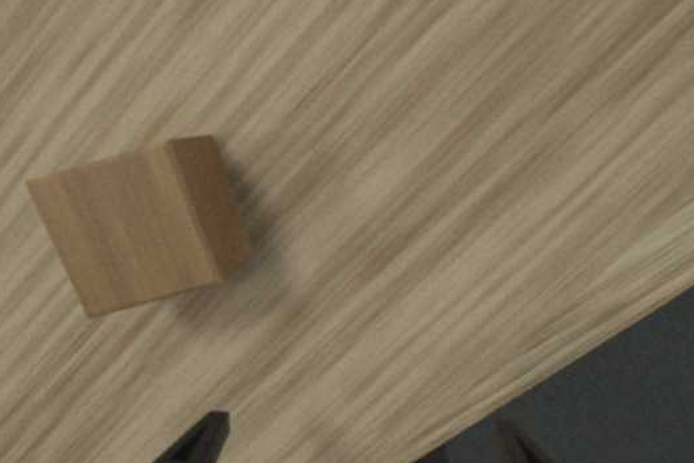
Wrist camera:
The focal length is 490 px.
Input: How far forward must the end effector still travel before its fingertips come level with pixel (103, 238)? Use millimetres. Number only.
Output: 6
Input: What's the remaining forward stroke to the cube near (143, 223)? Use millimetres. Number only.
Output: 6
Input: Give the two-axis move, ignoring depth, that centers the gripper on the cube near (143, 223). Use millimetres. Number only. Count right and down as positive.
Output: (-54, -53)
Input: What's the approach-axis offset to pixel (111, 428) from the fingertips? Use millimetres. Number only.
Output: 43
